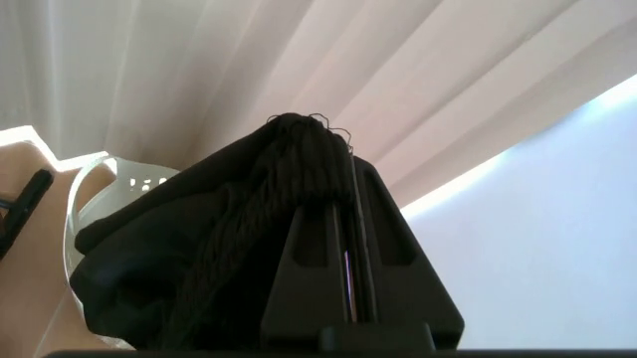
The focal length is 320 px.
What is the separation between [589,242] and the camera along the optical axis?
0.64 m

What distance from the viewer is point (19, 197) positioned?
831mm

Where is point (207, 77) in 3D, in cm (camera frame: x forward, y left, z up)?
(74.1, 24.9, 23.9)

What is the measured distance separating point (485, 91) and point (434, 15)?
231mm

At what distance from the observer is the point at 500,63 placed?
2.166ft

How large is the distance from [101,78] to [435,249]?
981mm

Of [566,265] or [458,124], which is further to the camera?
[458,124]

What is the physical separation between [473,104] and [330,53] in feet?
1.17

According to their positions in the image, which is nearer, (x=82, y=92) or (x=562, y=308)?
(x=562, y=308)

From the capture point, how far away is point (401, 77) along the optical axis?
0.70 m

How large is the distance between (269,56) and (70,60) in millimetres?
424

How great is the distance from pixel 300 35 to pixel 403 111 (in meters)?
0.31

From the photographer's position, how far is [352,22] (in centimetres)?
60.4

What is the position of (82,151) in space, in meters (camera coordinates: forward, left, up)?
(0.977, 0.708, 0.093)

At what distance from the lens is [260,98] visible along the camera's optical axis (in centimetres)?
75.9

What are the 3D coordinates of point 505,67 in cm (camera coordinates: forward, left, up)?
(66.8, -38.7, 23.7)

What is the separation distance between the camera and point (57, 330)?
0.76 m

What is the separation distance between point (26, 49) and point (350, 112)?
73.7 cm

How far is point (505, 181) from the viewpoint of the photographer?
83.4 centimetres

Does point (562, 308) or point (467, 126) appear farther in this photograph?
point (467, 126)

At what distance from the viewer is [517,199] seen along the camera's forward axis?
792 mm
